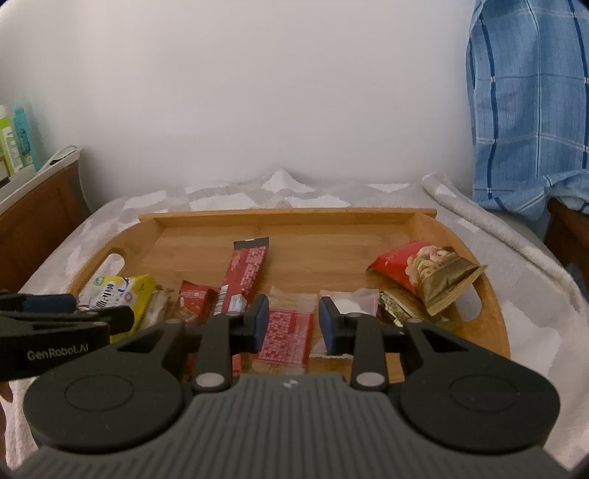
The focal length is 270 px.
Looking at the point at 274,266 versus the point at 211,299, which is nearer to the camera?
the point at 211,299

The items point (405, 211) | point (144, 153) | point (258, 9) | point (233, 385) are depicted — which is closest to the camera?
point (233, 385)

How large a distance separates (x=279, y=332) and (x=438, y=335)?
0.13 meters

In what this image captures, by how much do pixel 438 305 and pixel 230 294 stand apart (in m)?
0.15

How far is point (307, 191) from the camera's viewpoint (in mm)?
435

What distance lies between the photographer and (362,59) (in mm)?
368

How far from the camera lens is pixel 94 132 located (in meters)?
0.46

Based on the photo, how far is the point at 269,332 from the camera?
18.3cm

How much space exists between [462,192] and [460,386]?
52.6 centimetres

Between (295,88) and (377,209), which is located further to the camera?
(295,88)

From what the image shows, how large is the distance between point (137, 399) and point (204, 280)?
0.20m

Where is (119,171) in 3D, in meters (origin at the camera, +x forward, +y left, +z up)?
(0.517, 0.383, 0.141)

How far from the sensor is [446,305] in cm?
16.0

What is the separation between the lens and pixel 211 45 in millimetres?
373

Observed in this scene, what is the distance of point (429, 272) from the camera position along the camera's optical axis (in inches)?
6.95

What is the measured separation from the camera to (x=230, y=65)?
1.289ft

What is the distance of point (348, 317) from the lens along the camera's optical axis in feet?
0.32

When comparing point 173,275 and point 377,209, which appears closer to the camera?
point 173,275

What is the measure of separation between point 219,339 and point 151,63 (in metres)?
0.52

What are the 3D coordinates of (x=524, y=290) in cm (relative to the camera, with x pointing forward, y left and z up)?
(20.5, -24.2, -5.7)

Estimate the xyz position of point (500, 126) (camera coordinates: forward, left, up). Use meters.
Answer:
(0.309, -0.322, 0.167)

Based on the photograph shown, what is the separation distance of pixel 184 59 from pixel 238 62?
10.1 cm

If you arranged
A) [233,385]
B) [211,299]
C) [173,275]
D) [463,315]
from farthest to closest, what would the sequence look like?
[173,275]
[211,299]
[463,315]
[233,385]
